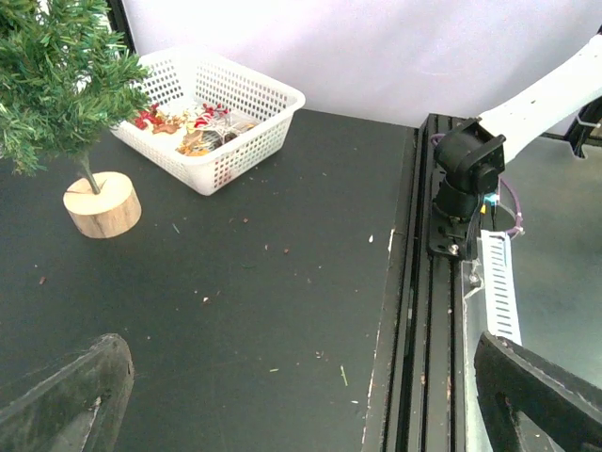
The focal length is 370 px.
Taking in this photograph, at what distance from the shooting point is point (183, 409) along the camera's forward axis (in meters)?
0.387

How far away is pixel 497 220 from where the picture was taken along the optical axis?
597 mm

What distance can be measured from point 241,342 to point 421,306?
236mm

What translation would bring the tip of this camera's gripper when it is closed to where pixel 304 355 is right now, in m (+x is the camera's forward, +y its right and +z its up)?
(0.336, 0.001, -0.115)

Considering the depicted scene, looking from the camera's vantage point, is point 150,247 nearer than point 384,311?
No

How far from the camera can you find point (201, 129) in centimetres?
70.1

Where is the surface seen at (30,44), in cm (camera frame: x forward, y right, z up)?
(32.6, -24.3, 16.4)

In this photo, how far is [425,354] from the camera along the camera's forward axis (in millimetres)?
445

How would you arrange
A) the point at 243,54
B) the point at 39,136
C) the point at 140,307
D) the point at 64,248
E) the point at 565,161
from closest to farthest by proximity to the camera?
the point at 39,136 → the point at 140,307 → the point at 64,248 → the point at 565,161 → the point at 243,54

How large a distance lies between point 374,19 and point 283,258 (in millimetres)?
518

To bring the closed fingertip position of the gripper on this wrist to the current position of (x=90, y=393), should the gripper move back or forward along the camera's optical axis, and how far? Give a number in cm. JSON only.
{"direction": "back", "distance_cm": 1.8}

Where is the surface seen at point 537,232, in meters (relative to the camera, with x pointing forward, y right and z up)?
(0.582, 0.373, -0.006)

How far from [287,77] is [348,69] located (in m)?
0.144

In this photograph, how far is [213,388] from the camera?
0.402 metres

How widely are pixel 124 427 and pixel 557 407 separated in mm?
419

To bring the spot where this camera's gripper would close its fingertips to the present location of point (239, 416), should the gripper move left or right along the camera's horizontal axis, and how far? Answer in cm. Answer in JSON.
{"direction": "left", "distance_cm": 6.7}

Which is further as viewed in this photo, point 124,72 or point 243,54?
point 243,54

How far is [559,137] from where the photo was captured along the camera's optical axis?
767 millimetres

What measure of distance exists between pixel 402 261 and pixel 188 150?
1.357ft

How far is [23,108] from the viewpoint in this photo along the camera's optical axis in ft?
1.156

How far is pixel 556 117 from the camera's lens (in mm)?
478

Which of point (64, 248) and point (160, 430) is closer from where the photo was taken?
point (160, 430)

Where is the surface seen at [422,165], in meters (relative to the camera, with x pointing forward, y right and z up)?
(0.693, 0.225, 0.119)

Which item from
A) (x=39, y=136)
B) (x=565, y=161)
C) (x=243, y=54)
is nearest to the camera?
(x=39, y=136)

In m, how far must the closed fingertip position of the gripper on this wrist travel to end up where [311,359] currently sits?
0.355

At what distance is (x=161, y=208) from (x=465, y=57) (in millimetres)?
642

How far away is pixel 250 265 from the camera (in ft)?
1.700
